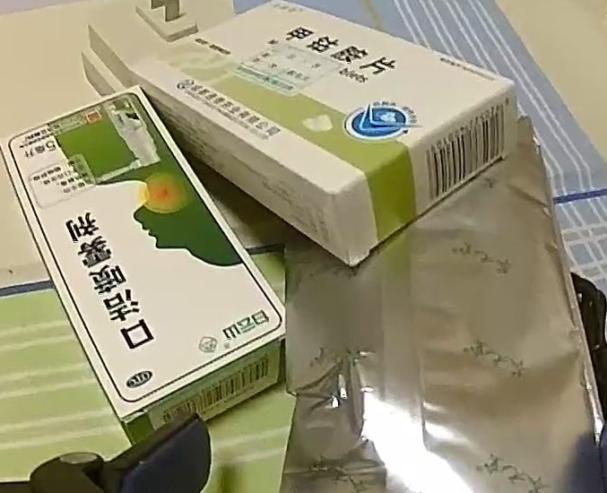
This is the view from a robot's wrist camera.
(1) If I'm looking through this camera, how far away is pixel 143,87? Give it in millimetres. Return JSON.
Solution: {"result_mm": 229}
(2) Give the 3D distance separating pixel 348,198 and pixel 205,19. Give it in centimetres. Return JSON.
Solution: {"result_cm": 18.5}
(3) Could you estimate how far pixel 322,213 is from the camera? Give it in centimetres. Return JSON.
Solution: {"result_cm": 16.9}
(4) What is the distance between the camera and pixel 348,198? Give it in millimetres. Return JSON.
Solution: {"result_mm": 164}
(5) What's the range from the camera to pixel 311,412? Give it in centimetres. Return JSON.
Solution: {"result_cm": 15.7}
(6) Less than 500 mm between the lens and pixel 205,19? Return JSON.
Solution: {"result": true}
